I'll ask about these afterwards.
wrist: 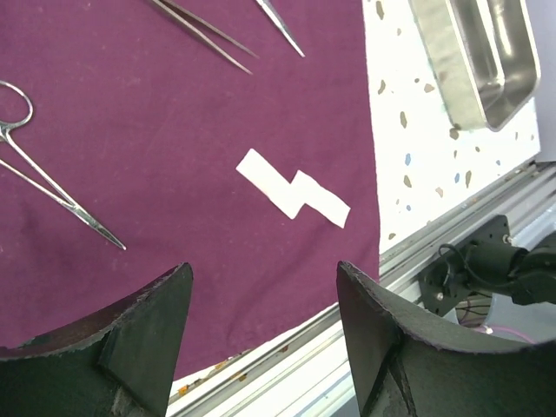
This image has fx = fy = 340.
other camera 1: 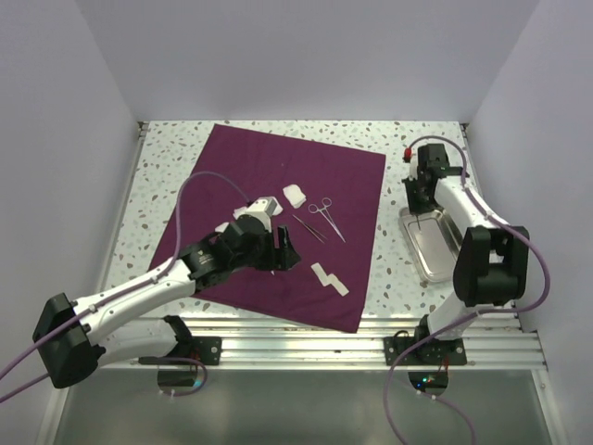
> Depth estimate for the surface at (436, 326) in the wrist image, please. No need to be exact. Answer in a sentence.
From where the picture was taken, the surface at (436, 326) in the wrist image is about 8 centimeters away.
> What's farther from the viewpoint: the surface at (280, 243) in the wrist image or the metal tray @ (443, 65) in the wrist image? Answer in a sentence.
Comparing how far the surface at (280, 243) in the wrist image and the metal tray @ (443, 65) in the wrist image are from the camera, the farther is the metal tray @ (443, 65) in the wrist image.
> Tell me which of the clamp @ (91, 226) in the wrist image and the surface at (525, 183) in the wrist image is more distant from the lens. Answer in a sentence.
As for the clamp @ (91, 226) in the wrist image and the surface at (525, 183) in the wrist image, the farther away is the surface at (525, 183) in the wrist image.
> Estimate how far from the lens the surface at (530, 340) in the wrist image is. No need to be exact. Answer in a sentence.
The surface at (530, 340) in the wrist image sits 57 centimeters from the camera.
